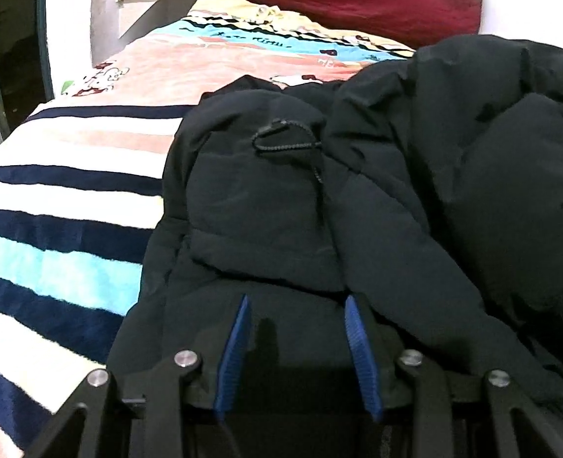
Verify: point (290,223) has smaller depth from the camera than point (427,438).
Nope.
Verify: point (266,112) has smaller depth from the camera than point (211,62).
Yep.
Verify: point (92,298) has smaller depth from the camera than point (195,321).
Nope.
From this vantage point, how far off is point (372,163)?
Point (372,163) appears at a camera distance of 0.159 m.
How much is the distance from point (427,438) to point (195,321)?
The direct distance between point (427,438) and point (195,321) works out to 0.123 m.
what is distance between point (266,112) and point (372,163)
Point (266,112) and point (372,163) are 0.082 m apart.
